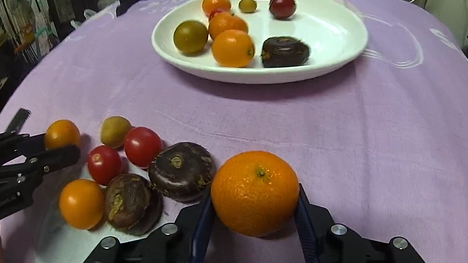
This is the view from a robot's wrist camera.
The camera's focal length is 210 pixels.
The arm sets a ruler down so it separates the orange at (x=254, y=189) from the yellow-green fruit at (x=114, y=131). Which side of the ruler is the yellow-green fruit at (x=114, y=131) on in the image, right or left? Left
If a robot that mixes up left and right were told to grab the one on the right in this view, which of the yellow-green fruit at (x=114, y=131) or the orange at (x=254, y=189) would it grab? The yellow-green fruit
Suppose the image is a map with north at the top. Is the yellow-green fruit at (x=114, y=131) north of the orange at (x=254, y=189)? Yes
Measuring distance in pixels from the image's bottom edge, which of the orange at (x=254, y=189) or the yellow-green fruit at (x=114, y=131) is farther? The yellow-green fruit
